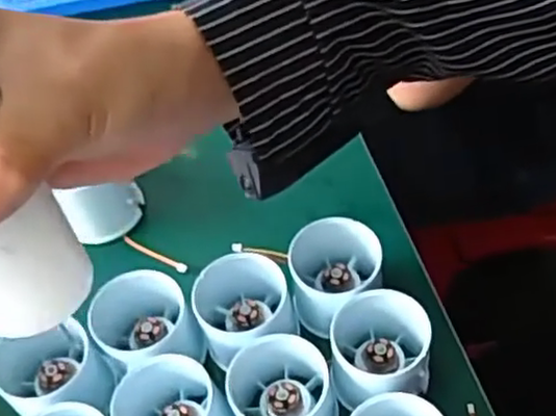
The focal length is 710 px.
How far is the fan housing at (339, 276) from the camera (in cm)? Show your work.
Edge pixels: (327, 218), (327, 339)
Physical size: about 7.0 cm
Apparent size = 339 - 218 = 121 px
Depth = focal length * physical size / apparent size = 710 * 7.0 / 121 = 41.1 cm
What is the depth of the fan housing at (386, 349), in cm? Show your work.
Edge pixels: (381, 288), (381, 394)
Physical size: about 5.8 cm
Apparent size = 394 - 288 = 106 px
Depth = focal length * physical size / apparent size = 710 * 5.8 / 106 = 38.8 cm
